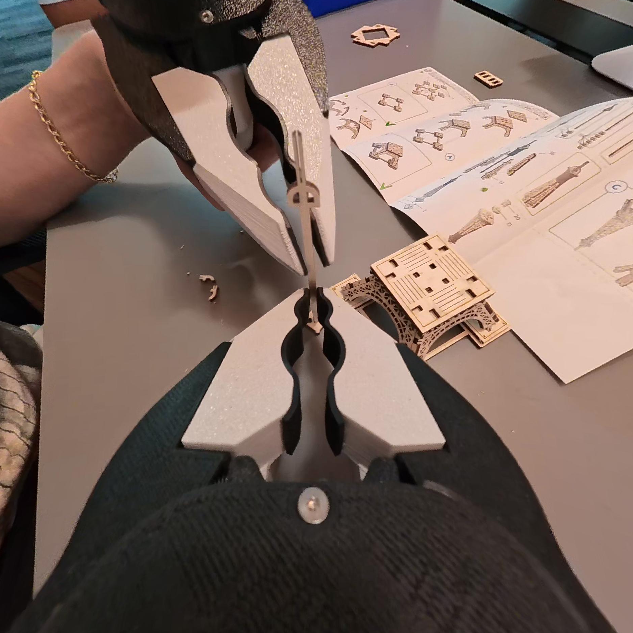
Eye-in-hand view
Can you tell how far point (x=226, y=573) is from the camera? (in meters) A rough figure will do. 0.04
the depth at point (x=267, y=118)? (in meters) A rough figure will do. 0.13
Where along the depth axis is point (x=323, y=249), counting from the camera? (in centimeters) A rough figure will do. 13
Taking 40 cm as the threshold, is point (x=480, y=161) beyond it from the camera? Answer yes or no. no
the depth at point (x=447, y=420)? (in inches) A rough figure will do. 3
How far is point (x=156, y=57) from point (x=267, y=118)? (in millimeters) 49
